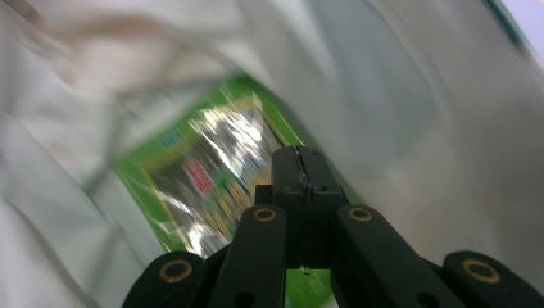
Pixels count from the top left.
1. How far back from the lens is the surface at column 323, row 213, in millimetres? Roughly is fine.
79 millimetres
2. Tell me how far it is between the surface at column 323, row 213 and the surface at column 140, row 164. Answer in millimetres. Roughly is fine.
129 millimetres
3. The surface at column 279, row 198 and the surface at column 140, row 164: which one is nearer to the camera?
the surface at column 279, row 198
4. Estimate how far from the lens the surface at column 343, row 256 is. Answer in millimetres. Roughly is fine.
71 millimetres
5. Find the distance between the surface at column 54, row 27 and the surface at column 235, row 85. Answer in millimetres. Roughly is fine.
107 millimetres
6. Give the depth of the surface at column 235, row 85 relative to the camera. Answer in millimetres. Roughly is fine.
187 millimetres
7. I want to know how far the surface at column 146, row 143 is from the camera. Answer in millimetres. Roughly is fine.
170 millimetres
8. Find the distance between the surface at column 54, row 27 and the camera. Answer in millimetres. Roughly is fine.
157 millimetres
